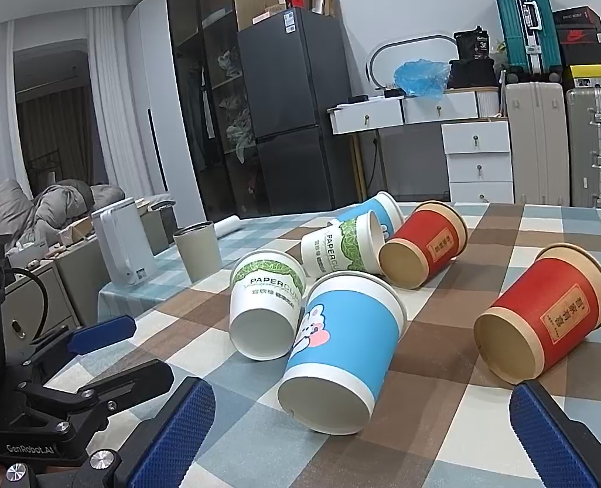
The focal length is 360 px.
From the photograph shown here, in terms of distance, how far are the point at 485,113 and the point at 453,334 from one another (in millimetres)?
1767

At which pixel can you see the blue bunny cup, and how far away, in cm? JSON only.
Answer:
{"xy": [342, 348], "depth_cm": 19.8}

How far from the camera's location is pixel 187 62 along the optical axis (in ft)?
10.939

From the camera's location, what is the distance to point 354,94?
2.570 metres

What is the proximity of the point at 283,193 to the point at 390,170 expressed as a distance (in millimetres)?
822

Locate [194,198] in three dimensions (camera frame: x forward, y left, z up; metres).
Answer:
(3.702, 1.130, 0.489)

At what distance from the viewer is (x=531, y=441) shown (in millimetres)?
76

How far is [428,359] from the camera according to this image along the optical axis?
0.254 metres

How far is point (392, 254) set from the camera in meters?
0.372

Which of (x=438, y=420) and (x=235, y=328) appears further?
(x=235, y=328)

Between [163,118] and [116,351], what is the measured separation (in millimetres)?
3852

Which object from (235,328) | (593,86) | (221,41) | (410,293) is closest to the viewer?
(235,328)

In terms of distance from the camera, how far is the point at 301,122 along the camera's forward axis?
2341 mm

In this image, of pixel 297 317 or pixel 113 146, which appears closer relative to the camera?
pixel 297 317

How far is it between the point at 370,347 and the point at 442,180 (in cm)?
237.9

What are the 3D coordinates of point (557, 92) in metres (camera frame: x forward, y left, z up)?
(1.348, -1.232, 0.812)

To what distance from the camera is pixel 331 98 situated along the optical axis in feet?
7.752

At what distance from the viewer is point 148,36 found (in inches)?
137.23
